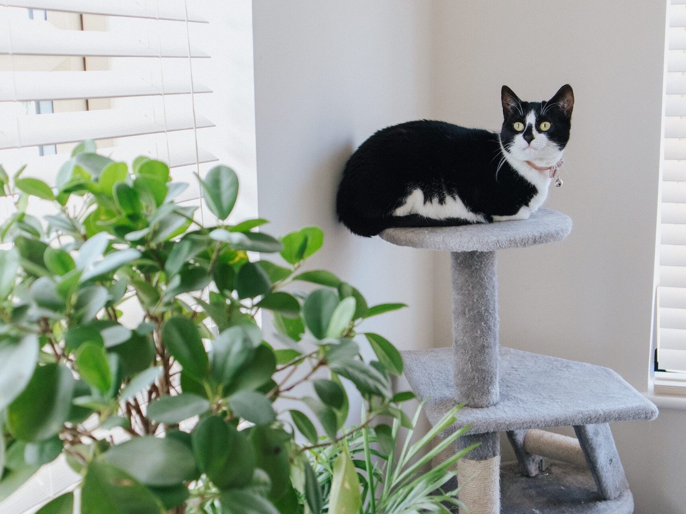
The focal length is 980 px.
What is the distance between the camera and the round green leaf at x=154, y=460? 0.95 metres.
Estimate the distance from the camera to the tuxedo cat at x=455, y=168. 1.77 metres.
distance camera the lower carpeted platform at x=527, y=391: 1.82 metres.
